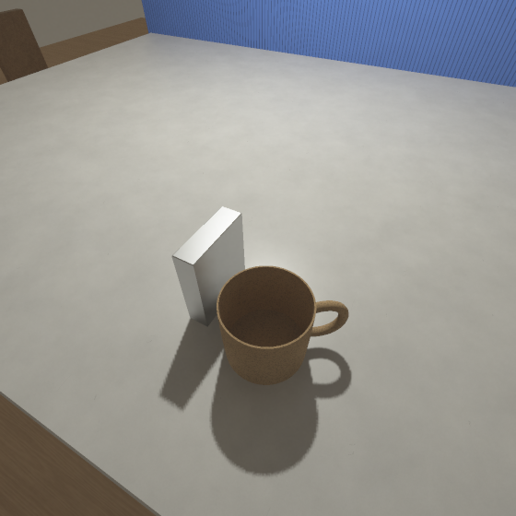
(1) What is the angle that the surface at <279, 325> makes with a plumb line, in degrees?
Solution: 90 deg
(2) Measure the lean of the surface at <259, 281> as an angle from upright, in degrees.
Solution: 0 deg
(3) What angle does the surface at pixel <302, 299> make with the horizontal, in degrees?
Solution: 90 deg
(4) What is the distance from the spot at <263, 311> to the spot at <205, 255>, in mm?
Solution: 109 mm
